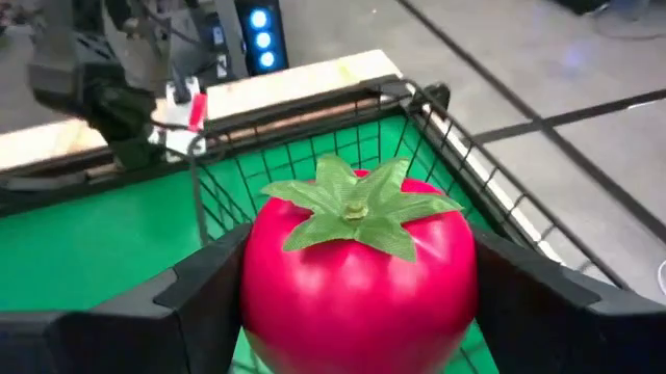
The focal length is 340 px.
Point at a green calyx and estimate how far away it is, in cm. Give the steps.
Position in the image: (361, 208)
Edge pixels: (281, 199), (443, 212)
Size in the image = sqrt((443 - 281)**2 + (212 - 199)**2) = 163 px
Real size ~ 4.1 cm
Distance = focal length * real size / size in the image = 340 * 4.1 / 163 = 8.6 cm
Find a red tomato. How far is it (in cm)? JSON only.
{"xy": [355, 311], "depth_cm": 7.2}
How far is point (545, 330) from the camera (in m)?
0.067
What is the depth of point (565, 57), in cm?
200.3
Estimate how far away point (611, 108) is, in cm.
172.7
